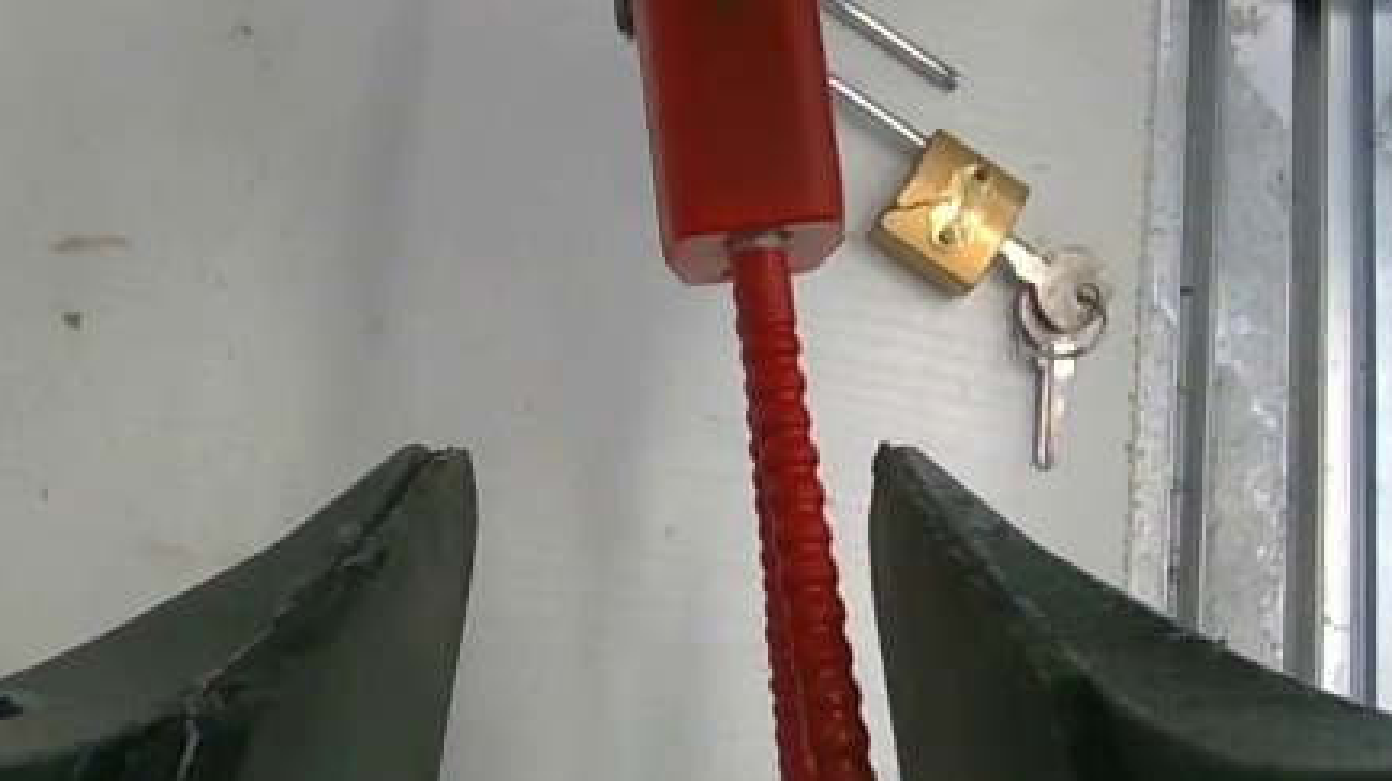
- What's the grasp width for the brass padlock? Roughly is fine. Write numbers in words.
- twenty-six millimetres
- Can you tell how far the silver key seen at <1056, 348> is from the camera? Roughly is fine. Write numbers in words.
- two hundred eighty-five millimetres
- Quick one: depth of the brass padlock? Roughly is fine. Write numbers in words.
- two hundred eighty-two millimetres
